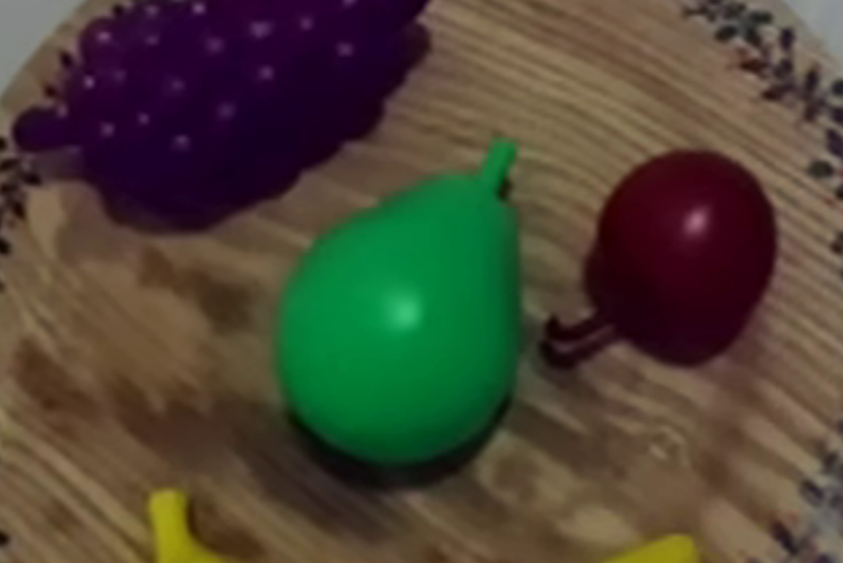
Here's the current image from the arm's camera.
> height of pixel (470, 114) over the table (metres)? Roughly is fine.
Its height is 0.00 metres.
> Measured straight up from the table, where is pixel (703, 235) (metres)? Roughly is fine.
It's 0.05 metres up.
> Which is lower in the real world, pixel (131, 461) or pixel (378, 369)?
Pixel (131, 461) is lower.
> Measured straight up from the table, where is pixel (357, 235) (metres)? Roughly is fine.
It's 0.06 metres up.
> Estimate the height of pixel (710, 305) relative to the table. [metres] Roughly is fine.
Its height is 0.04 metres.
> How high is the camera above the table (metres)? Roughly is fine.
The camera is at 0.30 metres.
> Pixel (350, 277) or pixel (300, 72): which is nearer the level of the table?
It's pixel (300, 72).
